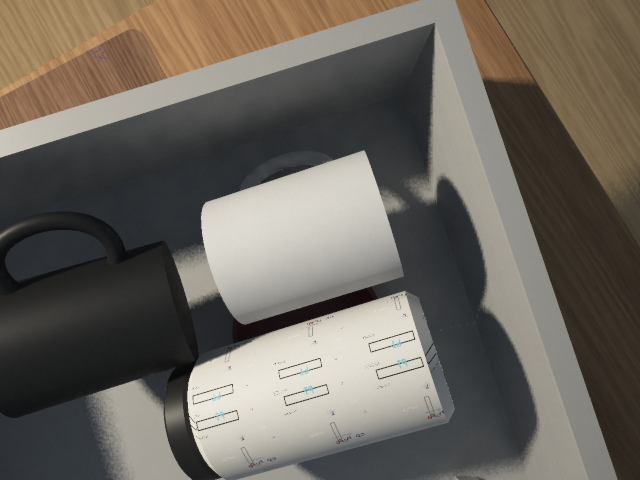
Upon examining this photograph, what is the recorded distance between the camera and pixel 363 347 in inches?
11.03

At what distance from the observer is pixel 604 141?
1.247 m

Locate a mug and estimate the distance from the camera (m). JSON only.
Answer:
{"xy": [299, 235], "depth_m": 0.286}

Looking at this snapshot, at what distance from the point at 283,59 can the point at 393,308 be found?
14.3 cm

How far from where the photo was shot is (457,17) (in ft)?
0.922

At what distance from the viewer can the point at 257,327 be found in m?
0.379

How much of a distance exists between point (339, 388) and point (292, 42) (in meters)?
0.180

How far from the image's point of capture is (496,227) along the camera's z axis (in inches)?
11.26

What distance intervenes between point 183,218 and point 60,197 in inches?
3.40

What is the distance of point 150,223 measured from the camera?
392mm

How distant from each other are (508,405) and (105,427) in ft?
0.929

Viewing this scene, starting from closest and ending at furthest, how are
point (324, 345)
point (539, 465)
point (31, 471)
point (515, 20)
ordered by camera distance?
point (324, 345) < point (539, 465) < point (31, 471) < point (515, 20)

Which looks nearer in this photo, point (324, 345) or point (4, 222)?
point (324, 345)

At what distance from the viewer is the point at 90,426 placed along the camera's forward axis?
38.4 centimetres

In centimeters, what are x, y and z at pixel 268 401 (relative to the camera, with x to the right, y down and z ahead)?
(-2.7, 8.5, 28.3)

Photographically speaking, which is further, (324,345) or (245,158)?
(245,158)

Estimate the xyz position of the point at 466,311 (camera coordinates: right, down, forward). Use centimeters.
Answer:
(10.5, 5.1, 38.9)

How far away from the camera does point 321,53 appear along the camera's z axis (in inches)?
11.02
